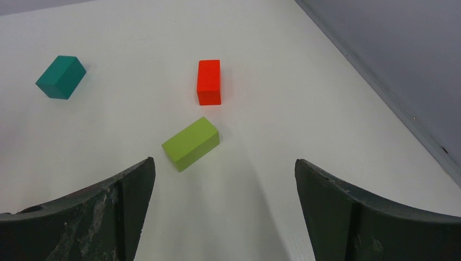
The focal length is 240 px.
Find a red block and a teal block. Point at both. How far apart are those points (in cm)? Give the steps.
Red block: at (209, 81), depth: about 26.0 cm
Teal block: at (58, 81), depth: about 26.8 cm
Difference across the image: about 17.5 cm
Depth difference = 26.8 - 26.0 = 0.8 cm
Straight-line distance = sqrt(difference across the image^2 + depth difference^2) = sqrt(17.5^2 + 0.8^2) = 17.5 cm
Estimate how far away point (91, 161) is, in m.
0.237
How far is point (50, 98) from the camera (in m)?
0.287
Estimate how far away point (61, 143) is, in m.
0.249
